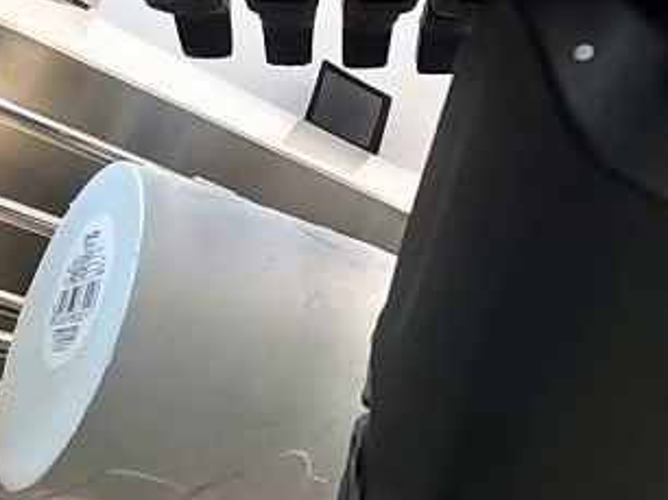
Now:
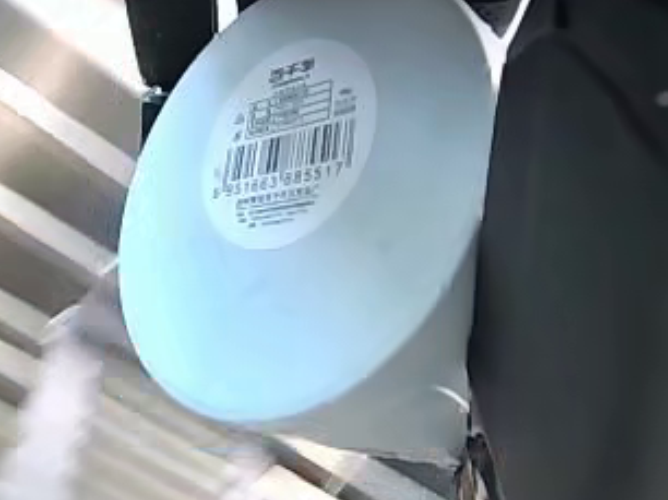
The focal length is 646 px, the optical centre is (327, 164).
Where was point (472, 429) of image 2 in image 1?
on the gripper
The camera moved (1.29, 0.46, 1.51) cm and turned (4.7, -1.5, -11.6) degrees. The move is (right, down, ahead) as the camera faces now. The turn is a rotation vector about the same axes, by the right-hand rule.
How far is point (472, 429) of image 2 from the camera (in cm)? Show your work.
Match in image 1: it moves with the camera, so can't triangulate
Depth ≈ 7.2 cm
